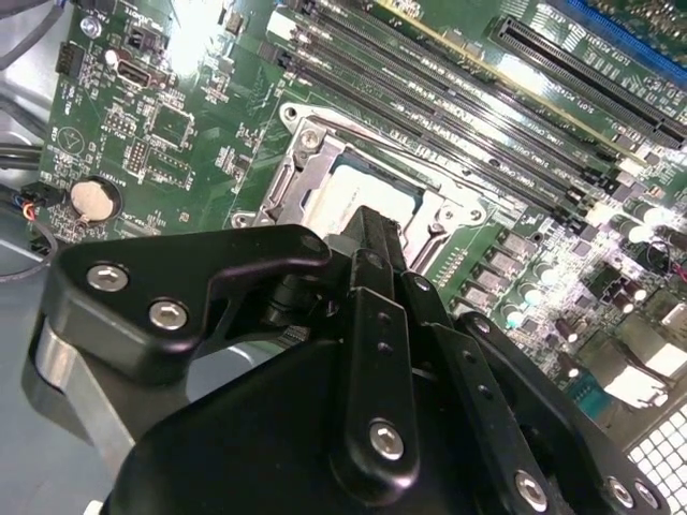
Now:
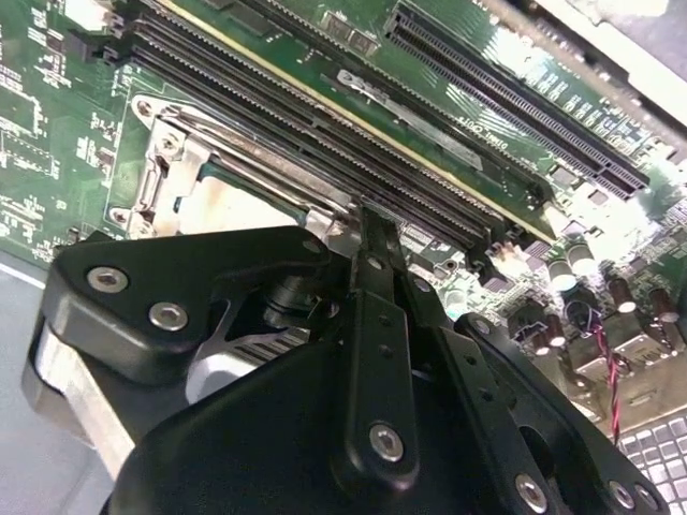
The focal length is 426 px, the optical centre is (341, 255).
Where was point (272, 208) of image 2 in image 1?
[395, 190]
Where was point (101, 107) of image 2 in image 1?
[249, 117]
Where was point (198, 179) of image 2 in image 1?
[330, 170]
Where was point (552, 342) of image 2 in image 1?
[634, 297]
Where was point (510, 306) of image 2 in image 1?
[590, 273]
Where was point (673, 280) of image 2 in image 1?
out of view
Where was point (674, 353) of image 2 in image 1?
out of view
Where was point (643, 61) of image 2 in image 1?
out of view
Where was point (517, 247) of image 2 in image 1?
[603, 197]
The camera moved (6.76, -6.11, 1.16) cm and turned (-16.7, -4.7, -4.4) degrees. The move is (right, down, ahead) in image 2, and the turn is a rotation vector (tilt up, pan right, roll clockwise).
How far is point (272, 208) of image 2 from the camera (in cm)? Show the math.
In image 1: (395, 190)
Lens distortion: small
Without the rotation = (395, 190) rotated by (16.7, 4.7, 4.4) degrees = (449, 57)
Shift in x = 449 − 272 = 177 px
Pixels from centre = 449 − 341 = 108 px
Depth = (focal length × move right − pixels from centre × move ahead) ÷ shift = (426 × 6.76 − 108 × 1.16) ÷ 177 = (2879.76 − 125.28) ÷ 177 = 2754.48 ÷ 177 = 15.6 cm
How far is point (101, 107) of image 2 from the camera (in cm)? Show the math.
In image 1: (249, 117)
Lens distortion: small
Without the rotation = (249, 117) rotated by (16.7, 4.7, 4.4) degrees = (291, -43)
Shift in x = 291 − 101 = 190 px
Pixels from centre = 291 − 341 = -50 px
Depth = (focal length × move right − pixels from centre × move ahead) ÷ shift = (426 × 6.76 − (-50) × 1.16) ÷ 190 = (2879.76 − (-58)) ÷ 190 = 2937.76 ÷ 190 = 15.5 cm
